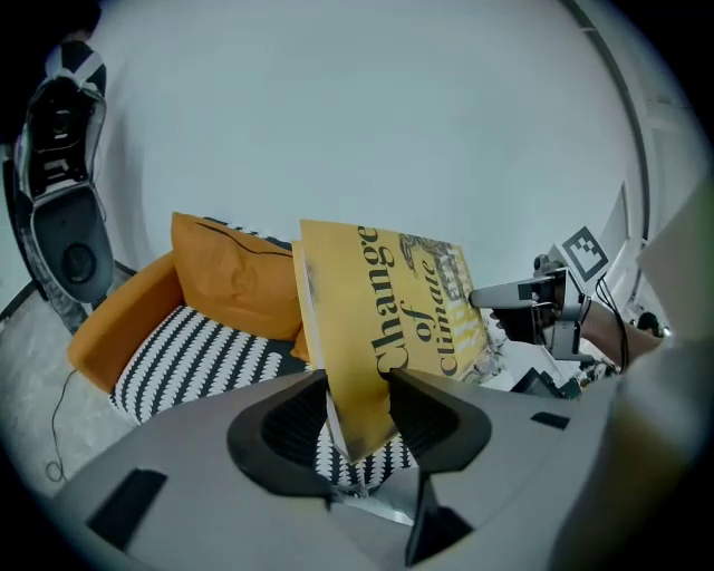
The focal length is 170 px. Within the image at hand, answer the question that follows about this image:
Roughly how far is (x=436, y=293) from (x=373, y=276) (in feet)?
0.205

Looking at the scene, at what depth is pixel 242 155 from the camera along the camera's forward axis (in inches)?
16.68

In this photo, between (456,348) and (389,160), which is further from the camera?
(389,160)

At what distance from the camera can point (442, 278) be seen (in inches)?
5.62

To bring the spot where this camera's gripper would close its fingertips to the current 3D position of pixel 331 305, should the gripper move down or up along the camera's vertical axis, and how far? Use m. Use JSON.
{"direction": "up", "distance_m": 0.043}

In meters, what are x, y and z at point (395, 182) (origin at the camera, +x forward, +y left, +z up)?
(0.490, -0.127, 0.346)

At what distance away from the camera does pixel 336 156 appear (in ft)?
1.470

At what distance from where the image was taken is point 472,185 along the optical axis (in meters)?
0.469

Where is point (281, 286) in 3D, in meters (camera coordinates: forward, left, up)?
(0.434, 0.203, 0.006)

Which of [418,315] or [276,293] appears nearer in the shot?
[418,315]

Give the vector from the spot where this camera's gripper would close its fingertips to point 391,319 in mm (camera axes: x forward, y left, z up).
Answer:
(0, -15, 32)

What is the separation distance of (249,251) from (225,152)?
39.9 cm

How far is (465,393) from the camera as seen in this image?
5.6cm

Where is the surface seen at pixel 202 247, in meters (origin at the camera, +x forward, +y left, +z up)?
(0.384, 0.451, 0.121)

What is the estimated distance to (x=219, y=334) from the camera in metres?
0.484

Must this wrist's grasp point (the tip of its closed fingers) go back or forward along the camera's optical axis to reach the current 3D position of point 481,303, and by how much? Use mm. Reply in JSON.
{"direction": "forward", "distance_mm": 72}

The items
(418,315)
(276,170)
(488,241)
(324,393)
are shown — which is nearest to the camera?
(324,393)

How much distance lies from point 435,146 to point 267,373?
0.895 m

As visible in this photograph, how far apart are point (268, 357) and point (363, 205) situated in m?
0.606

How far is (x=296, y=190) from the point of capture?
50.7cm

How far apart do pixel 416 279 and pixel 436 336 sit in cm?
4.9

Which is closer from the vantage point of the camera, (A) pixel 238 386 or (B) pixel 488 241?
(A) pixel 238 386

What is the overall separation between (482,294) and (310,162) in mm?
581

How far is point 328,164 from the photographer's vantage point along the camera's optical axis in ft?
1.515

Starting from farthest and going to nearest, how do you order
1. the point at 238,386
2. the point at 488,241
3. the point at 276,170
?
1. the point at 488,241
2. the point at 276,170
3. the point at 238,386

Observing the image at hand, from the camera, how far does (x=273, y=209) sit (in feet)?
1.779

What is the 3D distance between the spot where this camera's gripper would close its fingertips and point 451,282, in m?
0.108
